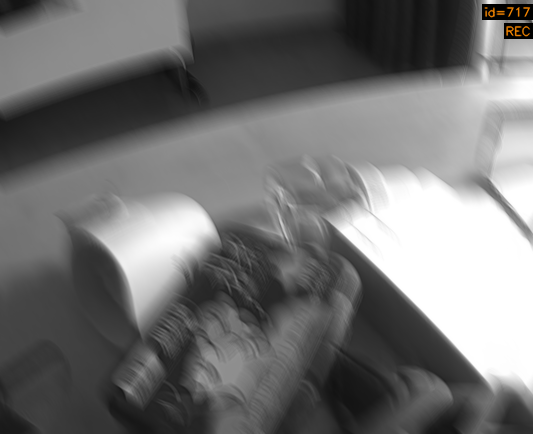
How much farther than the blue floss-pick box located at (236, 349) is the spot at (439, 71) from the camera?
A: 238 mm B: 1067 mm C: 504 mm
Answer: B
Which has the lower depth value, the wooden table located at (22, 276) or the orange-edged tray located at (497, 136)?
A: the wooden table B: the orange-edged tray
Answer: A
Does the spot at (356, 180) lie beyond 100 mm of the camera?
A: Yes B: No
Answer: A
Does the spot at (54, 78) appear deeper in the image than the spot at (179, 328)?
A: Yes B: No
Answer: A
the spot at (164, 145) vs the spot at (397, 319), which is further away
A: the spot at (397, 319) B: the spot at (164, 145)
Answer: B
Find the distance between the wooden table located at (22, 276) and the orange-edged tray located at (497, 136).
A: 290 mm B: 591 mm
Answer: A
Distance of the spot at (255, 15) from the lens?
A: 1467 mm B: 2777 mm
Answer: A
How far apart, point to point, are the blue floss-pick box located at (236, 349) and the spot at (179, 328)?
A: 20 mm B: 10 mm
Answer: A
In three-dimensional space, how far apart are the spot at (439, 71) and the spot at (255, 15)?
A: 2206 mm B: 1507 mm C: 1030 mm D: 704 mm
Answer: D
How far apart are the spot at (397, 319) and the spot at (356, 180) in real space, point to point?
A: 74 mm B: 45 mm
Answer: A
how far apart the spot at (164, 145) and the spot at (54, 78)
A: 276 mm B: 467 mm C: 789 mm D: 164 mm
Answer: C
